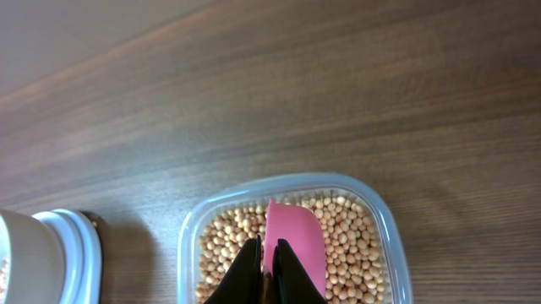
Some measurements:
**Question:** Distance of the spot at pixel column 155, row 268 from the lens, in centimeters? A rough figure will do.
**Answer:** 30 centimeters.

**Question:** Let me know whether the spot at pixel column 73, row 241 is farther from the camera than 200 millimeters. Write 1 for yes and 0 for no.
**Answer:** 1

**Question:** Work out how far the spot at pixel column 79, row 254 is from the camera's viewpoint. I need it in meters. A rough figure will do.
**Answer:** 0.31 meters.

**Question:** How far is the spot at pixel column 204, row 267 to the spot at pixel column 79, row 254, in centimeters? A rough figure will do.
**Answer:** 19 centimeters.

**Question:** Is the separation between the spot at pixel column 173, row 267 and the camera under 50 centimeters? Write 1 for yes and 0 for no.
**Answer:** 1

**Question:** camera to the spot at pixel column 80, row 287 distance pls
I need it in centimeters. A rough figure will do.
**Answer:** 30 centimeters.

